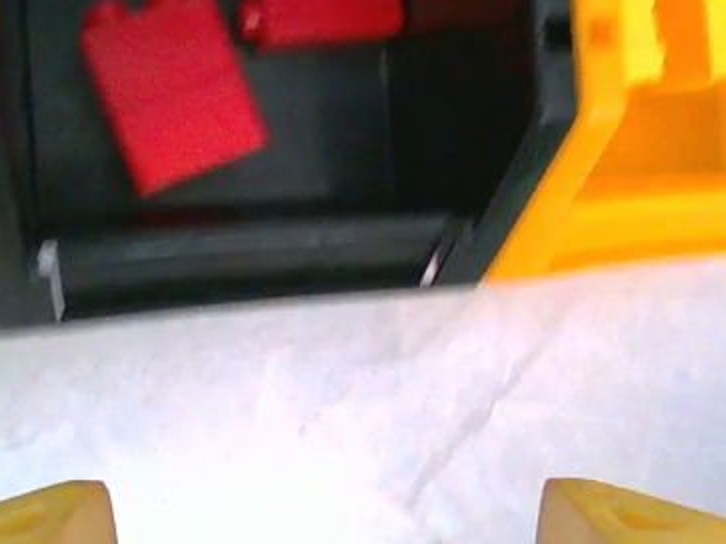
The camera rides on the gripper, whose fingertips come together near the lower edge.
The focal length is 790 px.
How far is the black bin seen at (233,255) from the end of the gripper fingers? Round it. The gap is 4 in.
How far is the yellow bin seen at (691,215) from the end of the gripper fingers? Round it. The gap is 6 in.
